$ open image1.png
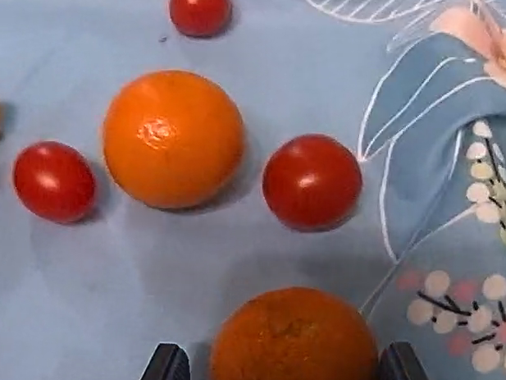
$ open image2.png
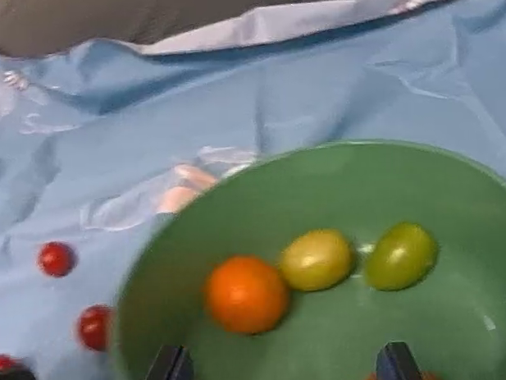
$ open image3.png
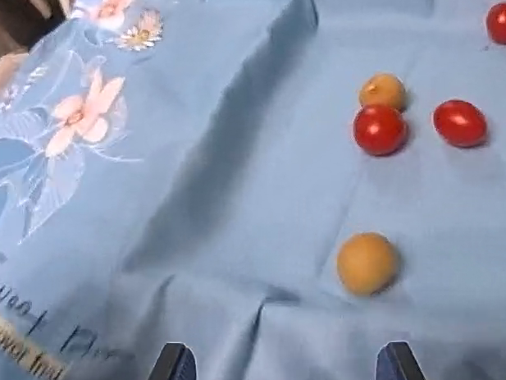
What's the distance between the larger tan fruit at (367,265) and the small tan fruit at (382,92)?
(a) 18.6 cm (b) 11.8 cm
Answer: b
